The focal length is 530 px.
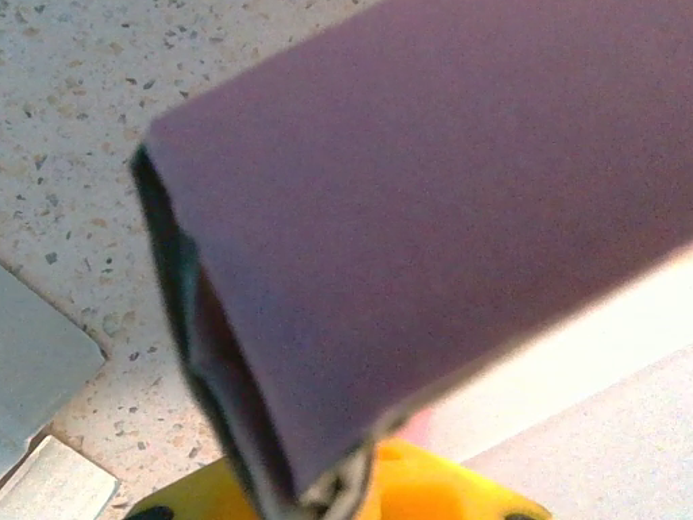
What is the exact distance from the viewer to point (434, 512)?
0.071 meters

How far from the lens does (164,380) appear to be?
0.459 ft

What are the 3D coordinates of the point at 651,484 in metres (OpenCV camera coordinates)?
(0.095, 0.070, 0.165)

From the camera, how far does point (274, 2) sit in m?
0.146

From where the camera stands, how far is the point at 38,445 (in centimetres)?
13.2

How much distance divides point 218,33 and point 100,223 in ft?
0.199

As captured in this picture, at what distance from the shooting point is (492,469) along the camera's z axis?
15.6 cm

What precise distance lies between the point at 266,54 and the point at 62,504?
132 millimetres

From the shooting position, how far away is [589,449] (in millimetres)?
161

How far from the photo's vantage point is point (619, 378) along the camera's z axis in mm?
162

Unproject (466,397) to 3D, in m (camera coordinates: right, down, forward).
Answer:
(0.035, 0.040, 0.153)

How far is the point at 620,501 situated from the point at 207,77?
0.176 m

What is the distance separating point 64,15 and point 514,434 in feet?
0.561

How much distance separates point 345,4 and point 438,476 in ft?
0.424

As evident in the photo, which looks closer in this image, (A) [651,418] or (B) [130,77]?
(B) [130,77]

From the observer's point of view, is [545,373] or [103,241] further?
[545,373]

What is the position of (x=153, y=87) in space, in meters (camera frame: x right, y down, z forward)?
(-0.052, -0.046, 0.139)

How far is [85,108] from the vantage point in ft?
0.445

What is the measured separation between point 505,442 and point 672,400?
5.6 cm

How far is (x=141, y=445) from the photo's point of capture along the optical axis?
13.9 centimetres

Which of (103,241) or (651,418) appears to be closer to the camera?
(103,241)
